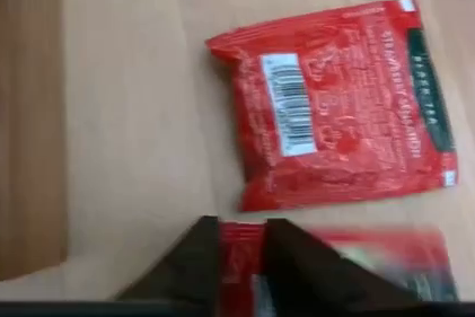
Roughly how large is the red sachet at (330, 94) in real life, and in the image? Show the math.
Actual size ≈ 4.8 cm
Edge pixels: (314, 14), (351, 199)
Size in pixels = √((351 − 314)² + (199 − 14)²) = 189 px
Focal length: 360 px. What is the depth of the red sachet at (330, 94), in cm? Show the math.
Depth = focal length × actual size ÷ size in pixels = 360 × 4.8 ÷ 189 = 9.1 cm
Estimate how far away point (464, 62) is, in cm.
10.6
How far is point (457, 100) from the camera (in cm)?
10.5
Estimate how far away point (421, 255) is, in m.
0.098
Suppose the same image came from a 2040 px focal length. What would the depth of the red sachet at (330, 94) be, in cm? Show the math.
Depth = focal length × actual size ÷ size in pixels = 2040 × 4.8 ÷ 189 = 51.8 cm
